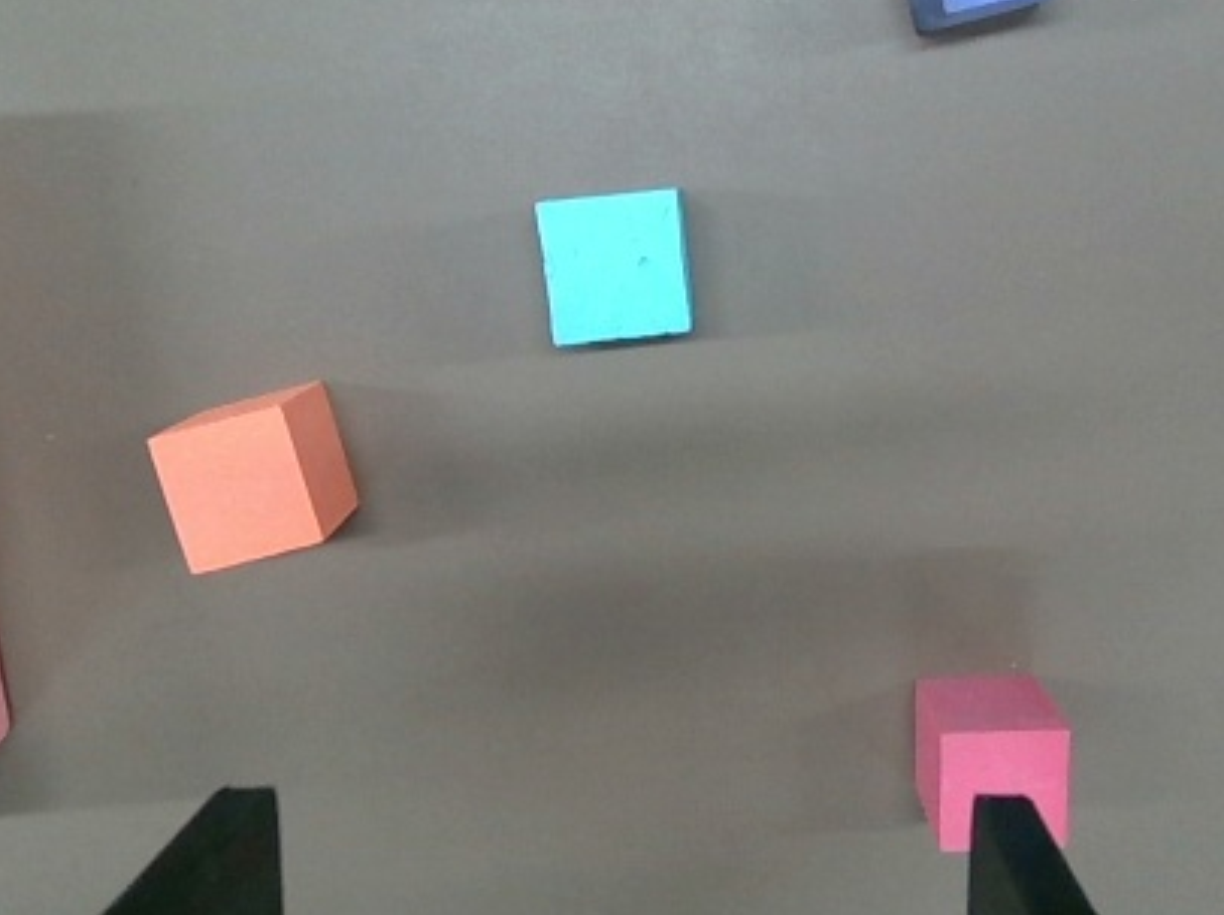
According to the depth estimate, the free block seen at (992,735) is 52 centimeters from the camera.
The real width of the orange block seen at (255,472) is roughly 8 centimeters.
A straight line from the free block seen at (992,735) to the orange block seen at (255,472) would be 34 centimeters long.
